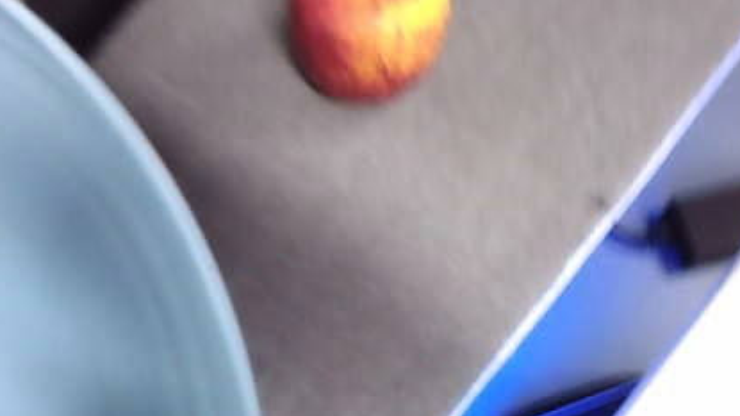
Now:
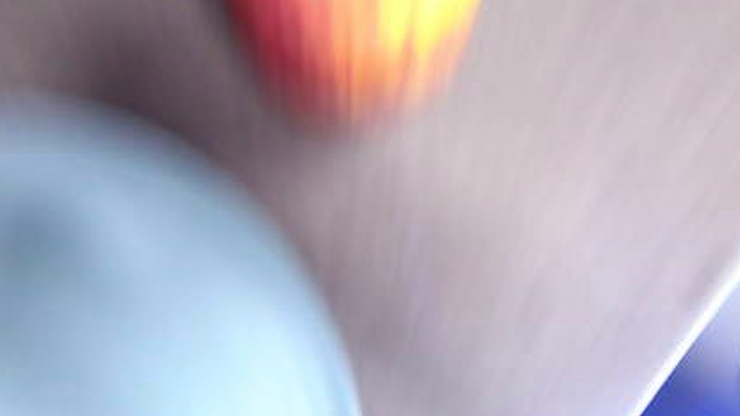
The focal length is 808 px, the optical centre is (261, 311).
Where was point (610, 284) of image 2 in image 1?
[527, 218]
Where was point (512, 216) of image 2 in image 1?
[466, 179]
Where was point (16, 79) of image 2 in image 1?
[154, 96]
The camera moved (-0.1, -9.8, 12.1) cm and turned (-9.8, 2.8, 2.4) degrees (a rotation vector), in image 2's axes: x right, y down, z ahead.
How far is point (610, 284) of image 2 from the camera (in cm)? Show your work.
Match in image 1: (527, 218)
Lens distortion: small
Corrected for the turn = (527, 218) rotated by (9.8, -2.8, -2.4) degrees = (485, 66)
Disparity in y = 66 - 284 = -218 px
Pixels from centre = 66 - 311 = -245 px
Depth = (focal length * move down - pixels from centre * move ahead) / disparity = (808 * (-9.8) - (-245) * 12.1) / (-218) = (-7918.4 - (-2964.5)) / (-218) = -4953.9 / (-218) = 22.7 cm
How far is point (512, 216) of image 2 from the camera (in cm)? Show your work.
Match in image 1: (466, 179)
Lens distortion: small
Corrected for the turn = (466, 179) rotated by (9.8, -2.8, -2.4) degrees = (424, 26)
Disparity in y = 26 - 216 = -190 px
Pixels from centre = 26 - 311 = -285 px
Depth = (focal length * move down - pixels from centre * move ahead) / disparity = (808 * (-9.8) - (-285) * 12.1) / (-190) = (-7918.4 - (-3448.5)) / (-190) = -4469.9 / (-190) = 23.5 cm
